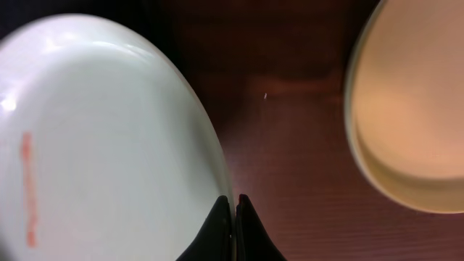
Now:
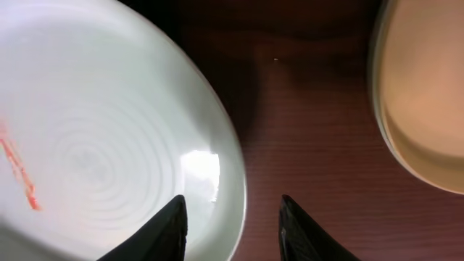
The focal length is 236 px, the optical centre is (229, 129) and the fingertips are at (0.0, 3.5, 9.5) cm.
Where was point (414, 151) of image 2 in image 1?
[381, 169]
